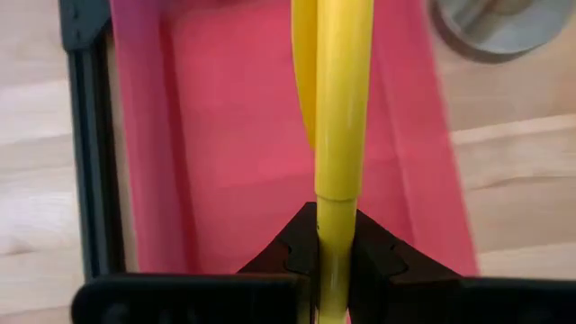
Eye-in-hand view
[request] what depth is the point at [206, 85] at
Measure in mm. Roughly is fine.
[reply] 236
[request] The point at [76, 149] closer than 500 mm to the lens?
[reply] Yes.
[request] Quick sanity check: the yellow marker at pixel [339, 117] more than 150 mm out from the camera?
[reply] No.
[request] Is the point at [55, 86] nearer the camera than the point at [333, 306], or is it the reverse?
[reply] point at [333, 306]
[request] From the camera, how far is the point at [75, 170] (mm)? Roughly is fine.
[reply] 233
